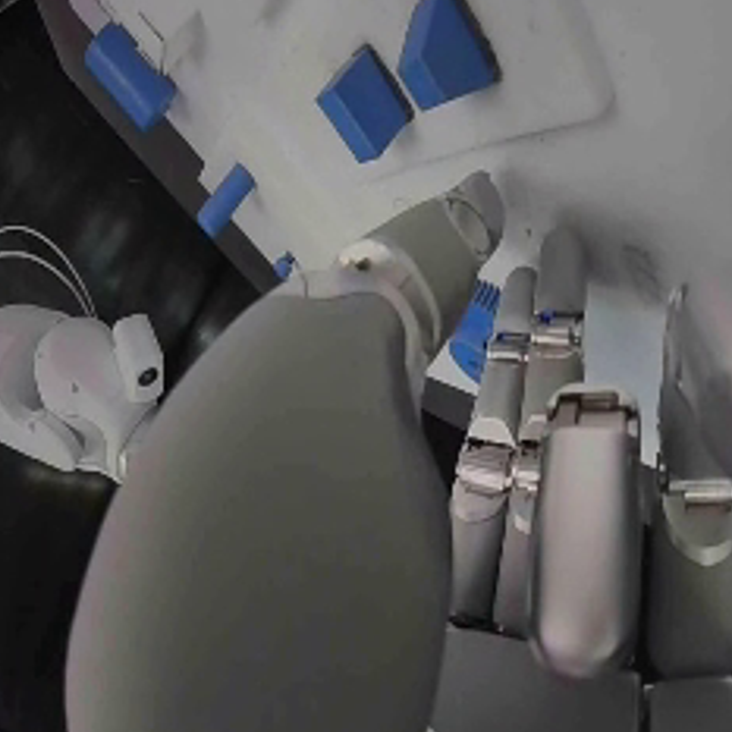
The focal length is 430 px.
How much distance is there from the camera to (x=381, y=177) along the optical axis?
15.9 cm

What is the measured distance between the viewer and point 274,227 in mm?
287

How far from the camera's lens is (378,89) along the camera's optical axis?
11.0 cm

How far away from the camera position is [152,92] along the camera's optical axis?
0.23 m

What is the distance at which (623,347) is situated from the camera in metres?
0.14

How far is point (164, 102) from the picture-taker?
0.802 ft

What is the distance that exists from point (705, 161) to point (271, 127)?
190 millimetres

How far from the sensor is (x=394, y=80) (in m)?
0.11

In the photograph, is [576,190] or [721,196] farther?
[576,190]

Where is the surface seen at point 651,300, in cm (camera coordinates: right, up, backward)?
(8.6, 1.7, -11.0)

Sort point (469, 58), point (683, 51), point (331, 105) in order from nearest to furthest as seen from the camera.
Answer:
point (683, 51)
point (469, 58)
point (331, 105)

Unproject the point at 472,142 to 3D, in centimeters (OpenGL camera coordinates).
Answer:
(2.8, 4.9, -10.8)

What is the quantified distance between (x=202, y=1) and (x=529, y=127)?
0.15 metres

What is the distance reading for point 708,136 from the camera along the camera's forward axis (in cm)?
6.6

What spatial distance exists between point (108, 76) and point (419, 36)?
246 millimetres

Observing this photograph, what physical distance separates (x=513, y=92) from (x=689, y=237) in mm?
53

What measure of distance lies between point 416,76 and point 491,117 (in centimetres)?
2.6

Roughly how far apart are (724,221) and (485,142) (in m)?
0.06

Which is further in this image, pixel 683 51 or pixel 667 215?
pixel 667 215

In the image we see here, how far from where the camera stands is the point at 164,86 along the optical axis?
0.787 ft

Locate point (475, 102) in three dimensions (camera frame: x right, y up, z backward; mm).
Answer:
(27, 54, -97)

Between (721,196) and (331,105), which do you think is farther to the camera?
(331,105)

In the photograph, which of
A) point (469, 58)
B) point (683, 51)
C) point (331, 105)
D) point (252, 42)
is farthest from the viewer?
point (252, 42)
